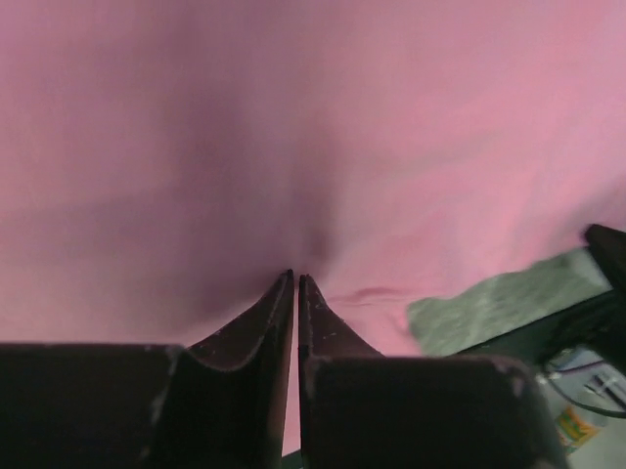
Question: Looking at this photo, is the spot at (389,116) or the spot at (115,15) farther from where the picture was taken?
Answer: The spot at (389,116) is further away.

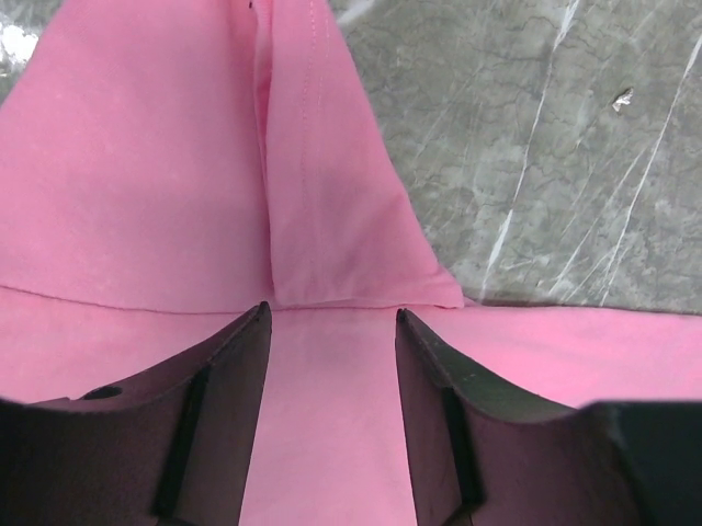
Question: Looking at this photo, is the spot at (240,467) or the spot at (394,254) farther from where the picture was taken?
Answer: The spot at (394,254) is further away.

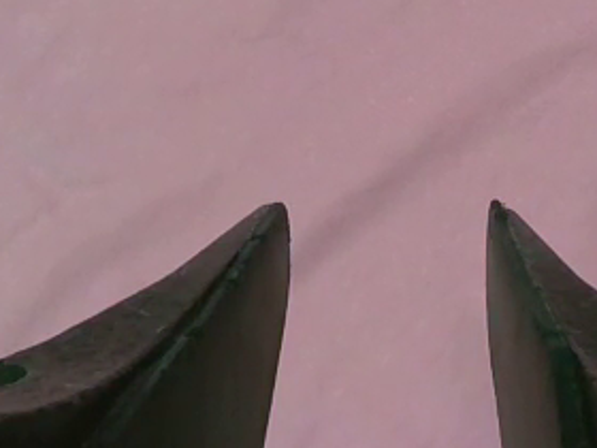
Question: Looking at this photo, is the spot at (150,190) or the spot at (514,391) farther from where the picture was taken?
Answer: The spot at (150,190) is further away.

